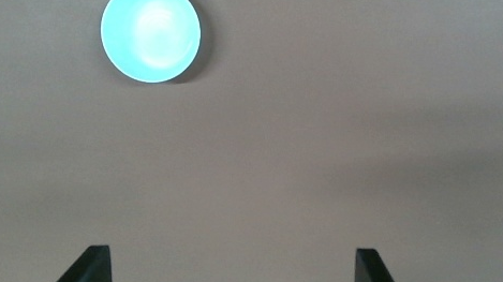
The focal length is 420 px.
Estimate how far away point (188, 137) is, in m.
0.560
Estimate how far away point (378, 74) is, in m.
0.543
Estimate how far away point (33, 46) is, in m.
0.544
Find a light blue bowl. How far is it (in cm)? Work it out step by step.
Position in the image: (150, 24)
Edges: (101, 31), (200, 31)
Span in the image = 200 - 101 = 99 px
Physical span ≈ 12.1 cm
Depth = focal length * physical span / span in the image = 420 * 12.1 / 99 = 51.3 cm
